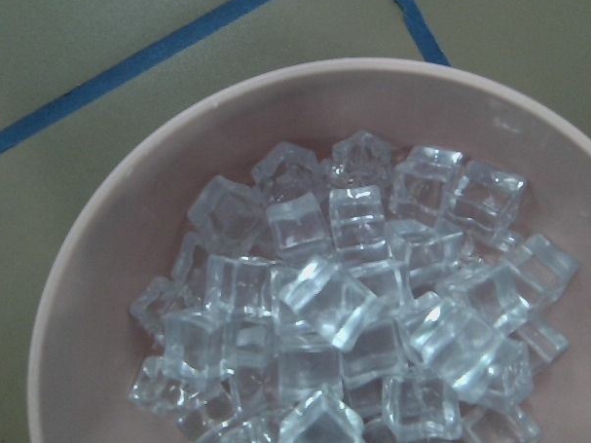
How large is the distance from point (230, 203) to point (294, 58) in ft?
0.31

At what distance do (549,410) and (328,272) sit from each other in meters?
0.12

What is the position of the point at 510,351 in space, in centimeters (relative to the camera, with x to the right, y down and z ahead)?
(6.8, 4.1, 14.2)

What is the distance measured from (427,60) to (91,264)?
184 mm

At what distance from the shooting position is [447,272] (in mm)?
176

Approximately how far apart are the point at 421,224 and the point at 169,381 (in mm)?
115

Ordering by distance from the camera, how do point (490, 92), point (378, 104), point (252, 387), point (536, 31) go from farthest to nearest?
1. point (536, 31)
2. point (252, 387)
3. point (378, 104)
4. point (490, 92)

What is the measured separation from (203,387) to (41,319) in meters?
0.07

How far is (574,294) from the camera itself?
0.17 m

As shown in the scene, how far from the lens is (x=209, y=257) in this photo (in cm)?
17.7

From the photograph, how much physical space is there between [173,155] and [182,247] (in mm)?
57

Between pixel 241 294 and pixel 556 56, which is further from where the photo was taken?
pixel 556 56

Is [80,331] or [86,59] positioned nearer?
[80,331]

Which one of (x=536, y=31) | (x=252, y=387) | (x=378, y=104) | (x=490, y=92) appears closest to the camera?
(x=490, y=92)

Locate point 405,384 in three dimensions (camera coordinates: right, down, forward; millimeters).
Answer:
(42, 62, 171)

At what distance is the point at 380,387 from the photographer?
17.2cm

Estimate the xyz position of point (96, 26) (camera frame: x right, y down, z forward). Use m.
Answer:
(-0.101, -0.099, 0.229)

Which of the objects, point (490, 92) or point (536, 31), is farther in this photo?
point (536, 31)

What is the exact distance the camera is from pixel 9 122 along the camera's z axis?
0.755 ft

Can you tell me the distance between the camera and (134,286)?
175 mm

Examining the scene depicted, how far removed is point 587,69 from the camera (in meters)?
0.23

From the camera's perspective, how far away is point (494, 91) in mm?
130

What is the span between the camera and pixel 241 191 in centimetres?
18.0
